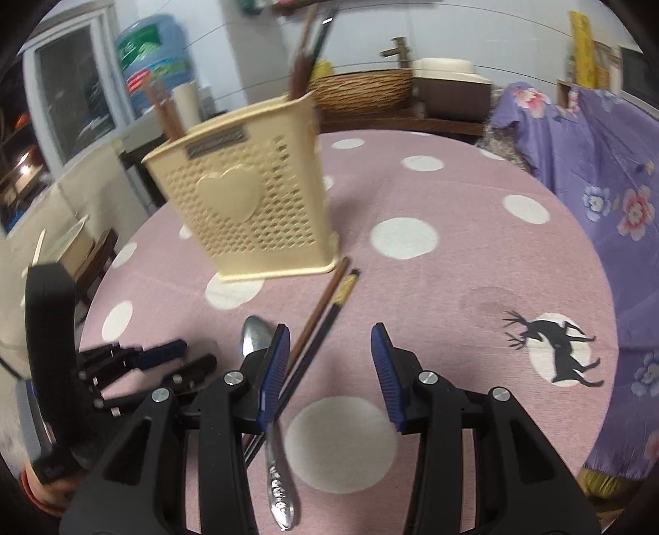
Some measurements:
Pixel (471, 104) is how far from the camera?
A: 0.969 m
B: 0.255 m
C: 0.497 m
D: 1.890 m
C
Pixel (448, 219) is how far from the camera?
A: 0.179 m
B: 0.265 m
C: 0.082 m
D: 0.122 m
B
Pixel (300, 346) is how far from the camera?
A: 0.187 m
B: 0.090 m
A
